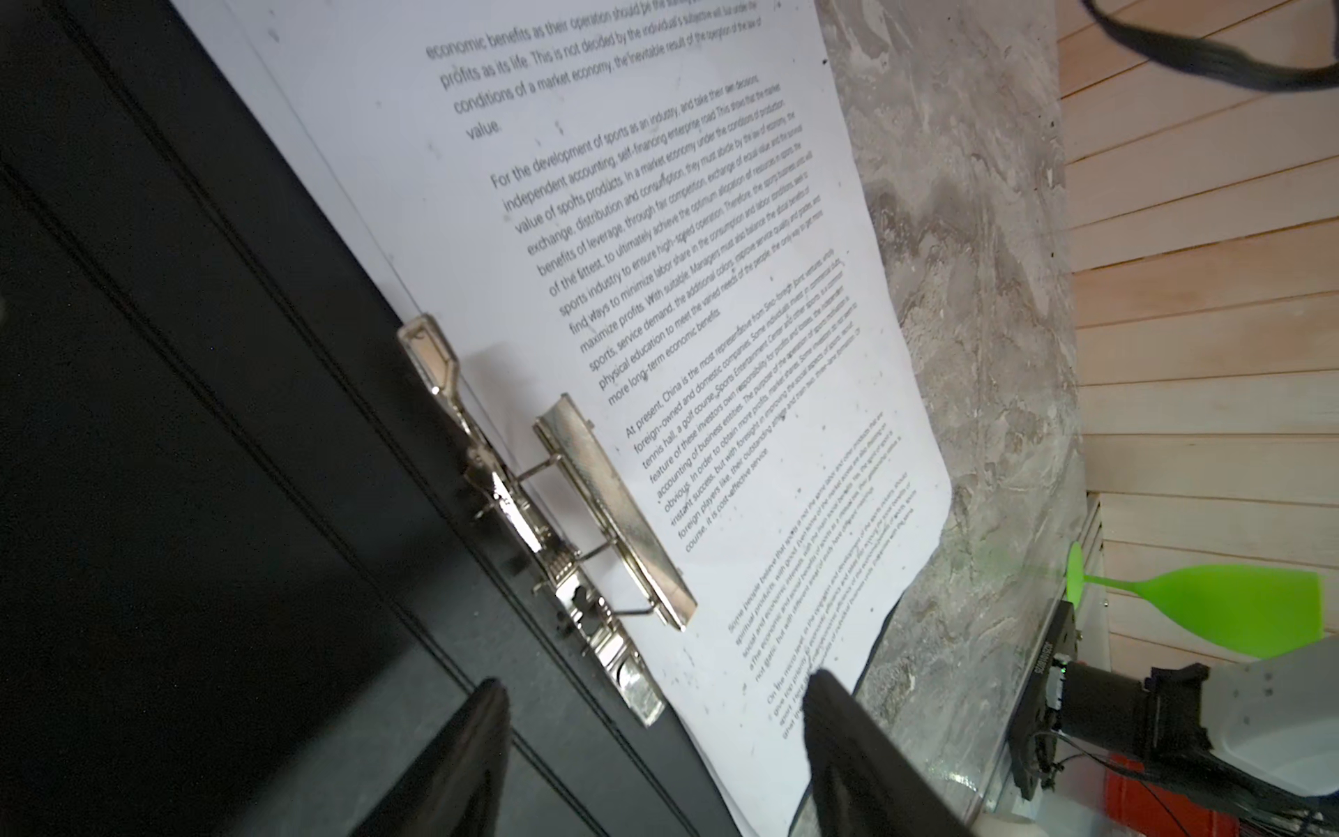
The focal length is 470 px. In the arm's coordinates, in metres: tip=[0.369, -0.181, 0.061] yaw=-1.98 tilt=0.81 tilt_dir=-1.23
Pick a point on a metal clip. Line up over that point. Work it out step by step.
Metal clip: pixel (615, 507)
Going straight down, the gripper lands at: (550, 634)
Error right in the picture: about 0.008 m
Error up in the picture: about 0.034 m
Picture right, in the arm's axes = (cos(yaw), sin(yaw)) = (cos(-1.98), sin(-1.98)) = (-0.398, -0.917)
Picture up, in the arm's axes = (-sin(yaw), cos(yaw)) = (0.917, -0.398)
Move = error right * picture right + error up * picture up = 0.008 * (-0.398, -0.917) + 0.034 * (0.917, -0.398) = (0.028, -0.021) m
Target = tip + move = (0.369, -0.181) + (0.028, -0.021) = (0.397, -0.202) m
Distance to move = sqrt(0.028^2 + (-0.021)^2) = 0.035 m
Lined up before moving (within 0.02 m)? 0.035 >= 0.02, so no
